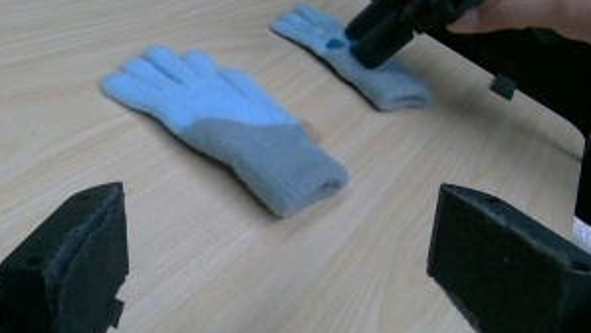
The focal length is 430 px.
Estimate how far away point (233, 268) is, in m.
0.178
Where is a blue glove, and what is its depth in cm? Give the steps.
Position in the image: (205, 98)
Edges: (137, 57), (330, 193)
Apparent size = sqrt((330 - 137)^2 + (193 - 57)^2) = 236 px
Actual size ≈ 13.2 cm
Depth = focal length * actual size / apparent size = 430 * 13.2 / 236 = 24.1 cm
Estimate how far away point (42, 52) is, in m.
0.234
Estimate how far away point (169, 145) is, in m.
0.215
